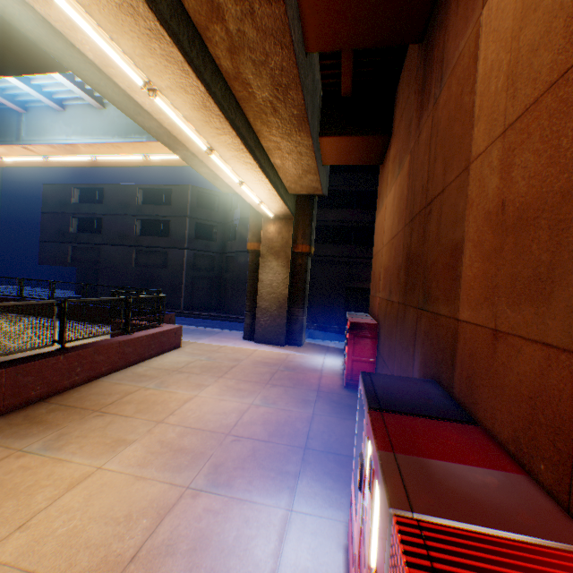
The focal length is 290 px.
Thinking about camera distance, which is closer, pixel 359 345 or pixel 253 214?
pixel 359 345

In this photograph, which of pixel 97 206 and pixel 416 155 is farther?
pixel 97 206

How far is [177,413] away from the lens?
6324 millimetres

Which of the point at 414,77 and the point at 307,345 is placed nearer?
the point at 414,77

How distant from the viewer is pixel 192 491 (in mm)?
4066

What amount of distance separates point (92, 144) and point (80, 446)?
1053cm

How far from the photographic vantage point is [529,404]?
170 centimetres

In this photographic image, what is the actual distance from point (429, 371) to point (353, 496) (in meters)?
1.68

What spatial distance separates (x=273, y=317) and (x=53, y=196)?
100 ft

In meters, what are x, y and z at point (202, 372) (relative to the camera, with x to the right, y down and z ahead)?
(-2.68, 2.74, 9.18)

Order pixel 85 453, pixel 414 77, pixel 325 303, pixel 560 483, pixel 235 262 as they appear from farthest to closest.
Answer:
pixel 235 262, pixel 325 303, pixel 414 77, pixel 85 453, pixel 560 483

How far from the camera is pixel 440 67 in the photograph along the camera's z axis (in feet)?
13.3

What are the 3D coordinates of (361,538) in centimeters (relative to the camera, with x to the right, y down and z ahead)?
(60, 204, 232)

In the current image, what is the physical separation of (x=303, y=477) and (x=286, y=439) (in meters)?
1.11

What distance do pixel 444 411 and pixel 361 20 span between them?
6.19m

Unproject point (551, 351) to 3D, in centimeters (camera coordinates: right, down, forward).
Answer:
(144, 35, 155)

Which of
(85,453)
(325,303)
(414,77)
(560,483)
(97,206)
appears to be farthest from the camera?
(97,206)

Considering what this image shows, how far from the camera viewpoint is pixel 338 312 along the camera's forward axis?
2459 centimetres

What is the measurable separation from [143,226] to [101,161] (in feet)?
57.8

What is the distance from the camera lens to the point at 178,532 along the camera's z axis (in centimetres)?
340

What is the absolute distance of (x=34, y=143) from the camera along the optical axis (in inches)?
436

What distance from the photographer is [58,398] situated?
6.61 meters

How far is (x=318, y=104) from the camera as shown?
27.0ft
